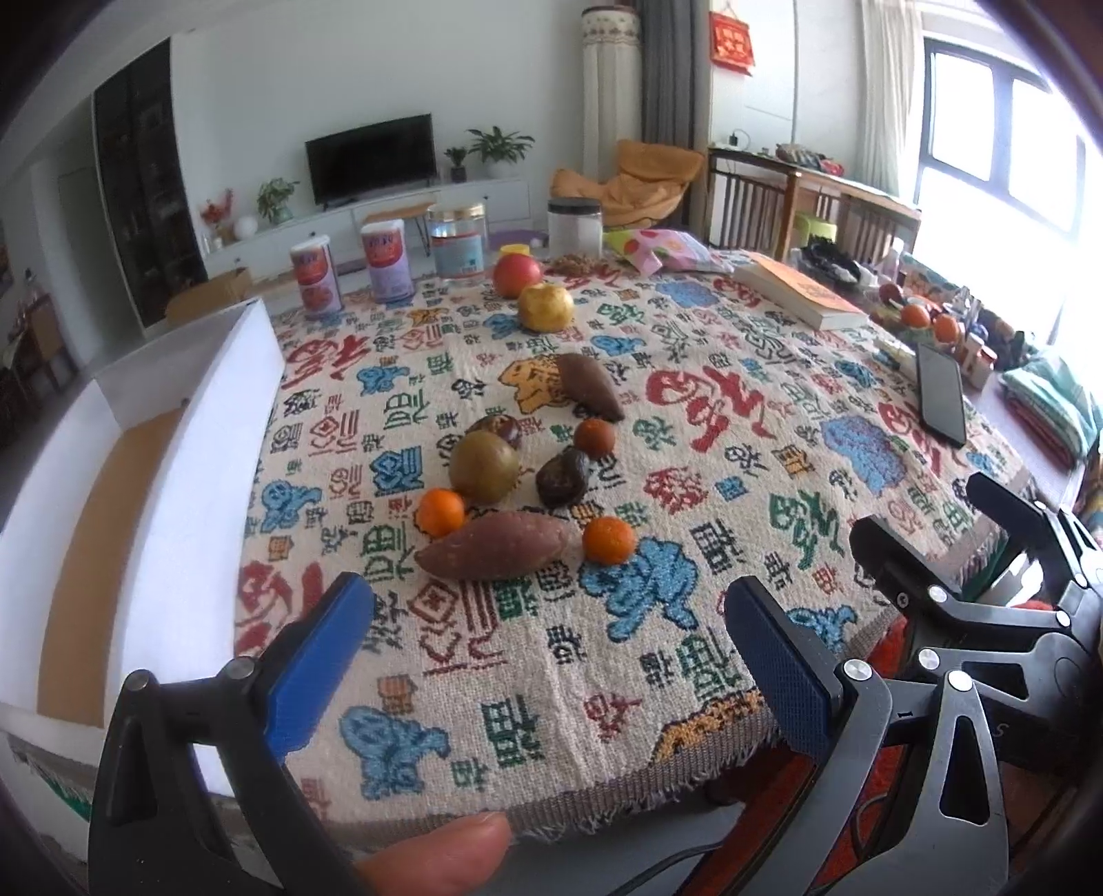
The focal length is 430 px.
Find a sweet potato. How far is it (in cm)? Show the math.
Pixel: (493, 544)
Opposite edges: (491, 511), (500, 580)
Apparent span = sqrt((500 - 491)^2 + (580 - 511)^2) = 70 px
Actual span: about 4.1 cm
Distance from the camera = focal length * actual span / apparent span = 430 * 4.1 / 70 = 25.2 cm
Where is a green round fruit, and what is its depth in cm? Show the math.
Pixel: (485, 465)
Opposite edges: (457, 443), (509, 493)
Apparent span = sqrt((509 - 457)^2 + (493 - 443)^2) = 72 px
Actual span: about 4.9 cm
Distance from the camera = focal length * actual span / apparent span = 430 * 4.9 / 72 = 29.3 cm
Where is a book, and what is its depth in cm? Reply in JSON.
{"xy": [800, 289], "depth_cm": 53.4}
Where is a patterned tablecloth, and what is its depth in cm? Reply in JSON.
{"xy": [689, 428], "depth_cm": 35.7}
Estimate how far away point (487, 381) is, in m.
0.416
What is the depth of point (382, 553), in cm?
27.1
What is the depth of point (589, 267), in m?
0.626
